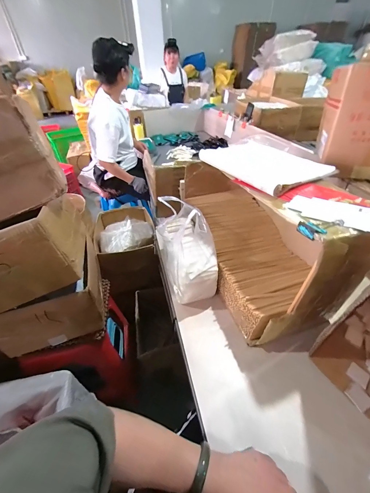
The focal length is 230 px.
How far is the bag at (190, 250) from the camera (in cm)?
63.9
